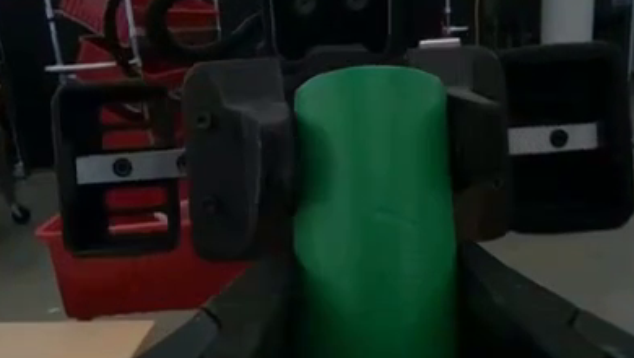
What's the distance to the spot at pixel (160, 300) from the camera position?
Approx. 111 cm

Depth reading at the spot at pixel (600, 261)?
Approx. 253 cm

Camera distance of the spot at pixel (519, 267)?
Approx. 255 cm

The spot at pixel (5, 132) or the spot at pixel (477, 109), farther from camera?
The spot at pixel (5, 132)

